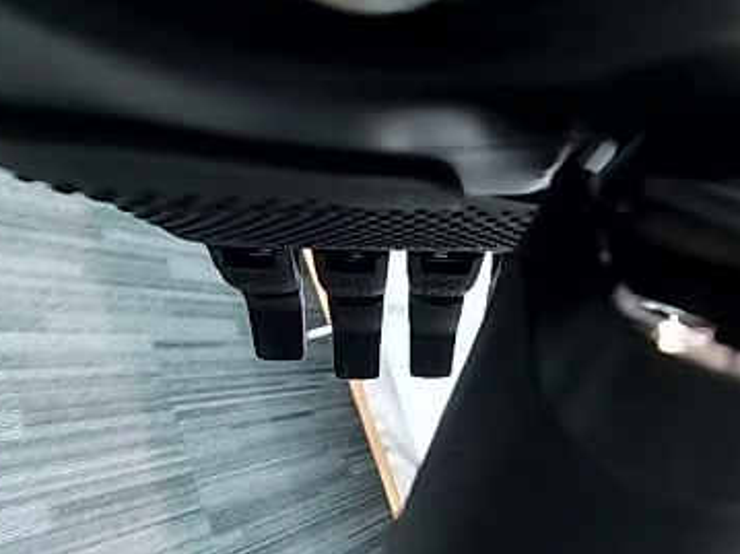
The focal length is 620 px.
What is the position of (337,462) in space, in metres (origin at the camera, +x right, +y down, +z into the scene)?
(-0.061, 0.341, 1.117)

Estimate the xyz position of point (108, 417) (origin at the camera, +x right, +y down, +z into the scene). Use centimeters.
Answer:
(-32.8, 17.8, 79.1)

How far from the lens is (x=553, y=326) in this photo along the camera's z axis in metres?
0.06

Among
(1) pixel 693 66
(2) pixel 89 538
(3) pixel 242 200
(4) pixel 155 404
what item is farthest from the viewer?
(4) pixel 155 404

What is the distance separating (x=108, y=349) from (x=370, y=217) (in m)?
0.83

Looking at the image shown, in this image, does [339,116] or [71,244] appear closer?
[339,116]

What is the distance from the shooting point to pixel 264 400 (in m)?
1.03

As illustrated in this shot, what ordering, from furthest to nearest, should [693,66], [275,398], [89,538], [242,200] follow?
[275,398], [89,538], [242,200], [693,66]

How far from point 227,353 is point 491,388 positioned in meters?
0.98

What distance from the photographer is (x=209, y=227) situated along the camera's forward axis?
3.51 inches

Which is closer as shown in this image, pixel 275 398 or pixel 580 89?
pixel 580 89

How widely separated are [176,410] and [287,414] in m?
0.23

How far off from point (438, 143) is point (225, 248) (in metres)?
0.06

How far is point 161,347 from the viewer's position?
0.91 metres

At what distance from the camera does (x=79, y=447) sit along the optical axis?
74.5cm

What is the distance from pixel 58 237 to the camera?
2.794 ft

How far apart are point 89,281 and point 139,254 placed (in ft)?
0.34

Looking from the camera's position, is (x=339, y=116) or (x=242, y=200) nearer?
(x=339, y=116)

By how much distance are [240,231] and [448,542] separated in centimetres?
5.1

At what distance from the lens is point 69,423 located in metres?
0.75

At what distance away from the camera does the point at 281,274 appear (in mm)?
132

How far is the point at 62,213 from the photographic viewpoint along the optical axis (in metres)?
0.87

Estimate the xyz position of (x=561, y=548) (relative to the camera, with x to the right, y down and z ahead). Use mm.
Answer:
(19, 27, 57)
